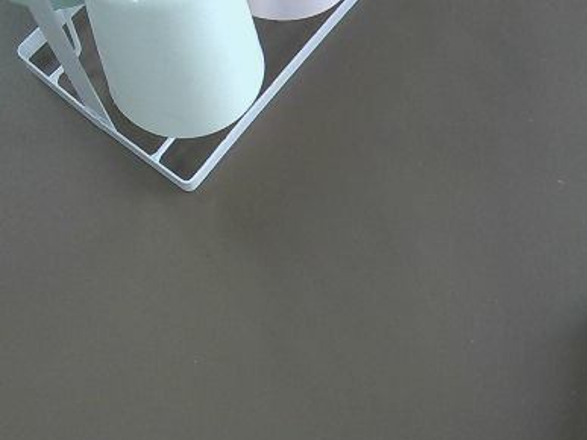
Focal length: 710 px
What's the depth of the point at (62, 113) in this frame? roughly 43.3 centimeters
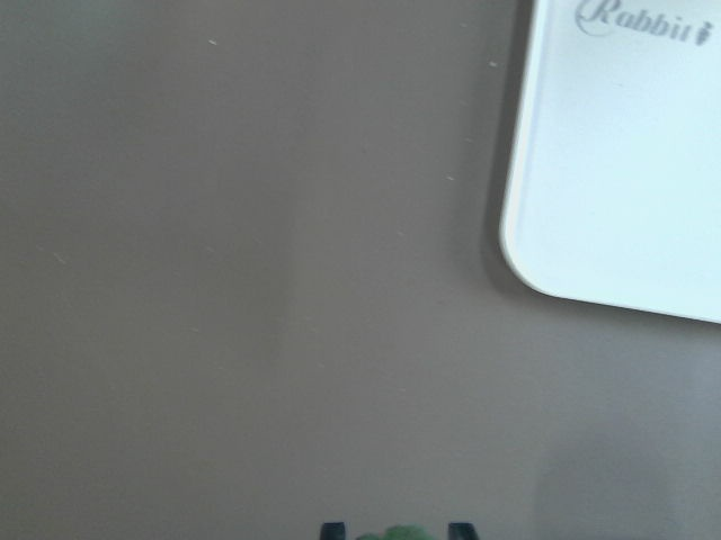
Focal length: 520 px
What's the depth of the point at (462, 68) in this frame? roughly 29.8 centimeters
